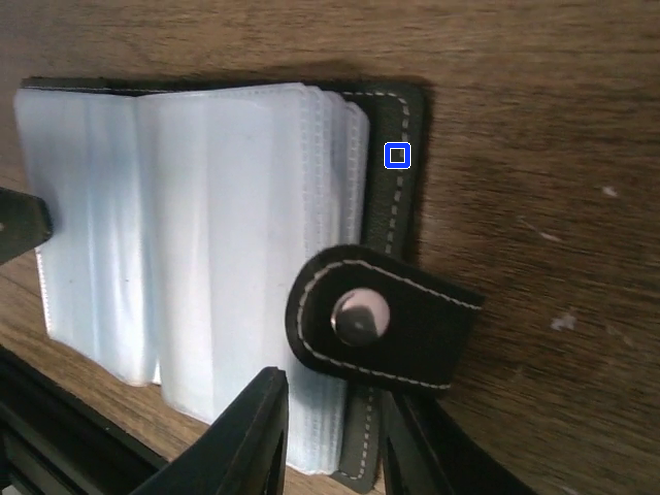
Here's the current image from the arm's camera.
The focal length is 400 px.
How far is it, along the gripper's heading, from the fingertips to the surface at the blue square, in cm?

Close to 1.3 centimetres.

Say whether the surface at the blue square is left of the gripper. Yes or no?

no

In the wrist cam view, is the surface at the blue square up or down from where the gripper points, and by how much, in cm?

Looks like 5.3 centimetres up.

